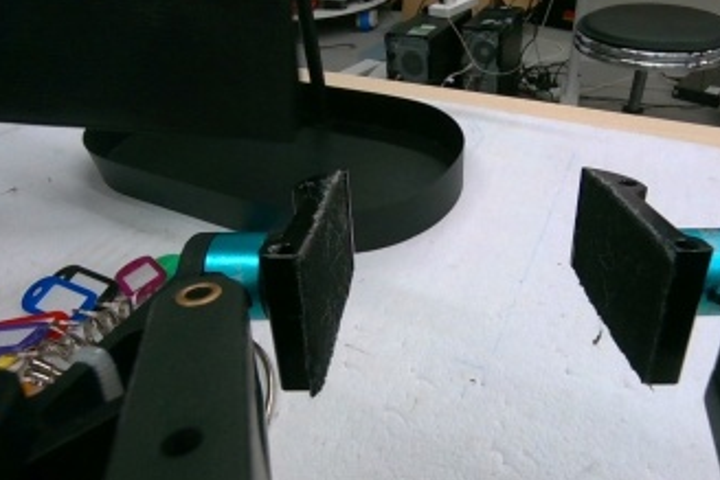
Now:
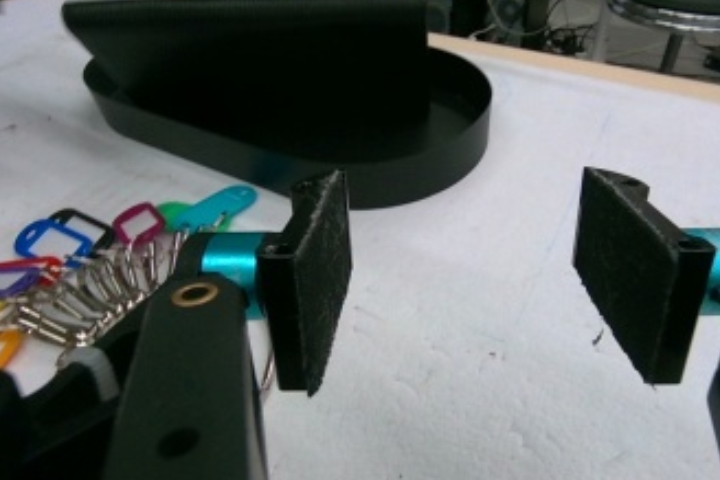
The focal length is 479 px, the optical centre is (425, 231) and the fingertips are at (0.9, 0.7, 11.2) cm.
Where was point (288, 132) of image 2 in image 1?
[277, 183]
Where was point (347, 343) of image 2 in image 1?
[340, 377]
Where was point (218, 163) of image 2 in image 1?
[212, 216]
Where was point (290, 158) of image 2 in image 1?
[280, 207]
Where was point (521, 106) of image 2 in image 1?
[493, 149]
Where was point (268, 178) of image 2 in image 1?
[261, 228]
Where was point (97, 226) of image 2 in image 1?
[101, 281]
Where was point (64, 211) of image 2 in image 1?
[68, 268]
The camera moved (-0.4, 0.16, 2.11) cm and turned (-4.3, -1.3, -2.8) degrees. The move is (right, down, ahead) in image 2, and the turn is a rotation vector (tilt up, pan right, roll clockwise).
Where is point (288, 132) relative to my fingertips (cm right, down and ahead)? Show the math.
In image 1: (277, 183)
Lens distortion: small
With the camera's turn undone = (277, 183) rotated by (4.3, 1.3, 2.8) degrees = (291, 140)
Parallax in y = 140 - 132 = 8 px, too small to triangulate
Depth by eye ≈ 31.3 cm
Right of the camera = (x - centre x) · depth / focal length = (288 - 425) · 31.3 / 479 = -9.0 cm
Down from the camera = (y - centre y) · depth / focal length = (132 - 231) · 31.3 / 479 = -6.5 cm
From the fingertips = (right, down, depth) - fingertips = (-9.0, -6.5, 31.3) - (0.9, 0.7, 11.2) = (-9.9, -7.2, 20.1) cm
Between the fingers? no
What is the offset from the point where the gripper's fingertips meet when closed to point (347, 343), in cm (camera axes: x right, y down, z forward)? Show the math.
In image 1: (340, 377)
Lens distortion: small
With the camera's turn undone = (340, 377) rotated by (4.3, 1.3, 2.8) degrees = (347, 334)
Parallax in y = 334 - 343 = -9 px, too small to triangulate
Depth by eye ≈ 19.3 cm
Right of the camera = (x - centre x) · depth / focal length = (347 - 425) · 19.3 / 479 = -3.1 cm
Down from the camera = (y - centre y) · depth / focal length = (343 - 231) · 19.3 / 479 = 4.5 cm
From the fingertips = (right, down, depth) - fingertips = (-3.1, 4.5, 19.3) - (0.9, 0.7, 11.2) = (-4.0, 3.8, 8.1) cm
Between the fingers? no
